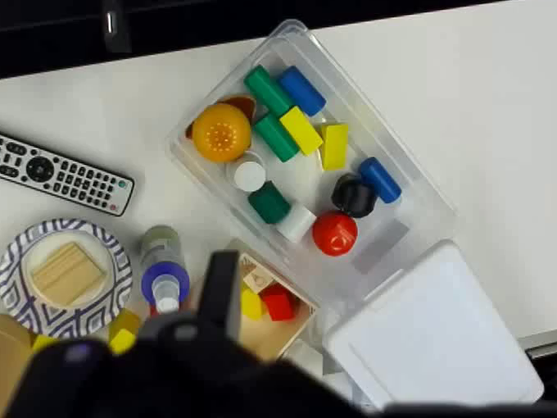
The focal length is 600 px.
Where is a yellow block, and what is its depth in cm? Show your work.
Location: (295, 122)
Endpoints: (287, 112), (315, 150)
Apparent size = √((315 − 287)² + (150 − 112)²) = 47 px
Physical size ≈ 5.8 cm
Distance from the camera = focal length × physical size ÷ apparent size = 600 × 5.8 ÷ 47 = 74.0 cm
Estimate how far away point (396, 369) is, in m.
0.797
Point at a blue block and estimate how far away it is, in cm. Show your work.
Location: (292, 79)
Endpoints: (283, 72), (319, 111)
Apparent size = √((319 − 283)² + (111 − 72)²) = 53 px
Physical size ≈ 6.4 cm
Distance from the camera = focal length × physical size ÷ apparent size = 600 × 6.4 ÷ 53 = 72.5 cm
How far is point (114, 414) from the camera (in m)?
0.110
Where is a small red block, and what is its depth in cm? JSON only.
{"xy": [277, 298], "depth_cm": 79.2}
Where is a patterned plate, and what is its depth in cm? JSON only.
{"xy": [62, 323], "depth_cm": 75.1}
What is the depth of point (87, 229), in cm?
71.8
